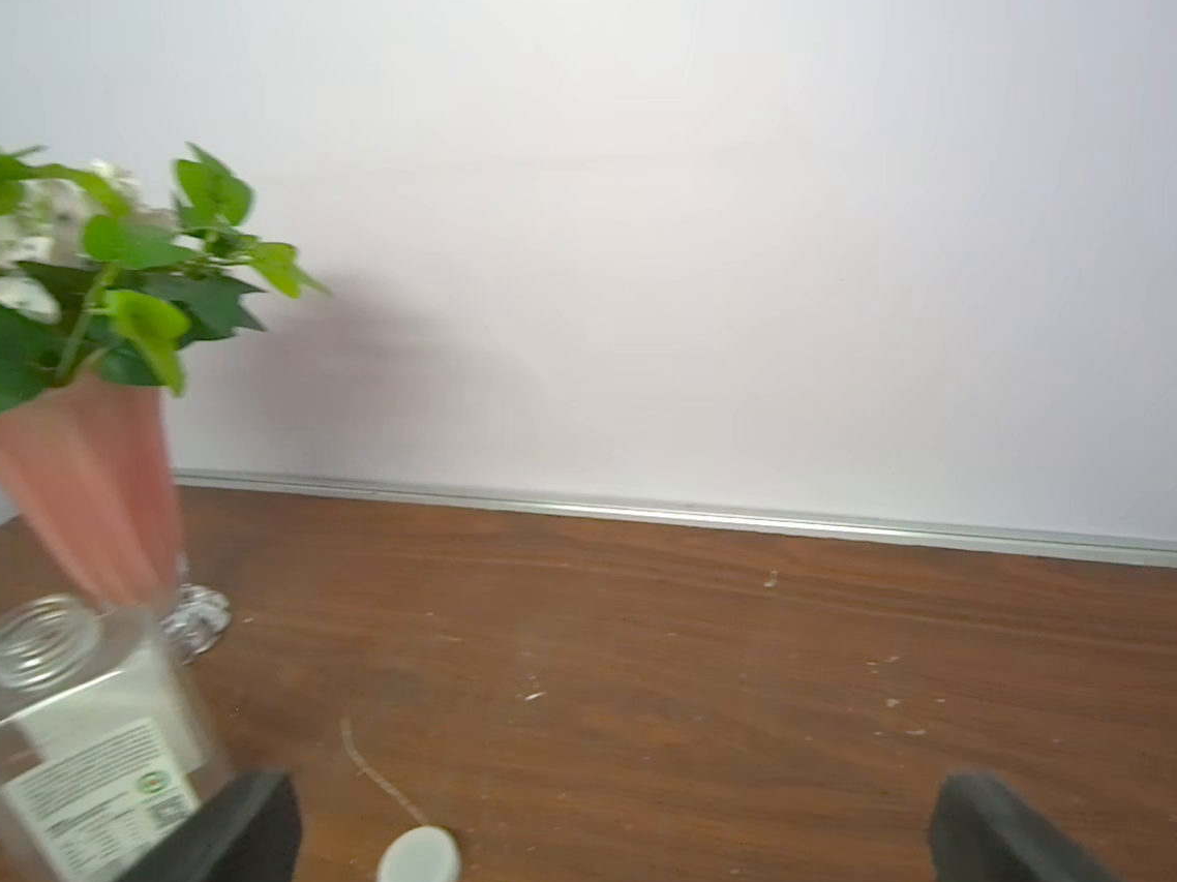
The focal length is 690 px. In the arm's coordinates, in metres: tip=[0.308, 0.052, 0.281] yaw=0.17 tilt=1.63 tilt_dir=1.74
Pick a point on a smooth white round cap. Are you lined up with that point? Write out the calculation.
Smooth white round cap: pixel (420, 867)
Spot straight below the gripper: below the image
Gap right in the image ≈ -0.118 m
Gap up in the image ≈ 0.184 m
Image right, in the arm's axes = (cos(yaw), sin(yaw)) = (cos(0.17), sin(0.17)) = (0.986, 0.169)
Image up, in the arm's axes = (-sin(yaw), cos(yaw)) = (-0.169, 0.986)
Move = gap right · image right + gap up · image up = -0.118 · (0.986, 0.169) + 0.184 · (-0.169, 0.986) = (-0.147, 0.161) m
Goal = tip + move = (0.308, 0.052) + (-0.147, 0.161) = (0.161, 0.213) m
Length of the move = √((-0.147)² + 0.161²) = 0.218 m
Lined up (within 0.02 m)? 0.218 ≥ 0.02, so no
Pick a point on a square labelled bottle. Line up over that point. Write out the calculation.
Square labelled bottle: pixel (83, 751)
Spot straight below the gripper: below the image
Gap right in the image ≈ -0.256 m
Gap up in the image ≈ 0.173 m
Image right, in the arm's axes = (cos(yaw), sin(yaw)) = (cos(0.17), sin(0.17)) = (0.986, 0.169)
Image up, in the arm's axes = (-sin(yaw), cos(yaw)) = (-0.169, 0.986)
Move = gap right · image right + gap up · image up = -0.256 · (0.986, 0.169) + 0.173 · (-0.169, 0.986) = (-0.282, 0.127) m
Goal = tip + move = (0.308, 0.052) + (-0.282, 0.127) = (0.026, 0.179) m
Length of the move = √((-0.282)² + 0.127²) = 0.309 m
Lined up before the move (within 0.02 m)? 0.309 ≥ 0.02, so no
